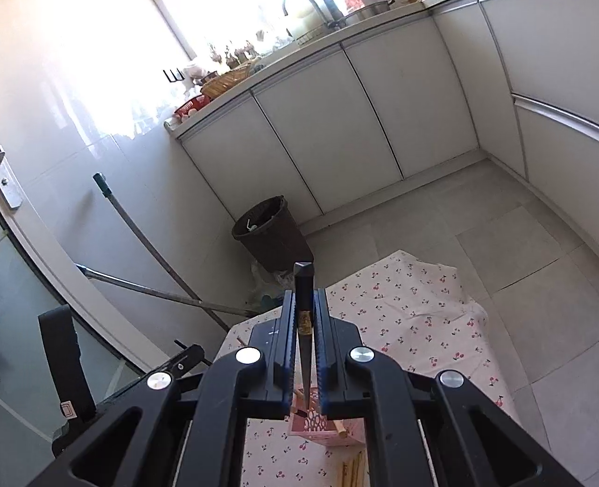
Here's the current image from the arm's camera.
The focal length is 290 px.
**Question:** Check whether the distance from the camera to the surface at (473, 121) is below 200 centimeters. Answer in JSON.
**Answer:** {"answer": true}

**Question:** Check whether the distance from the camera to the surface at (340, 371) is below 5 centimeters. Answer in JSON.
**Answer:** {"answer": false}

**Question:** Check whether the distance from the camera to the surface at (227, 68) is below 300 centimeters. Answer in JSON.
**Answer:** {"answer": true}

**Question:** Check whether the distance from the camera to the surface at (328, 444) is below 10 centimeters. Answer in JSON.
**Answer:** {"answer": false}

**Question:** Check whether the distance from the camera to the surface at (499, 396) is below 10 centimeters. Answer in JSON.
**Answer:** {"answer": false}

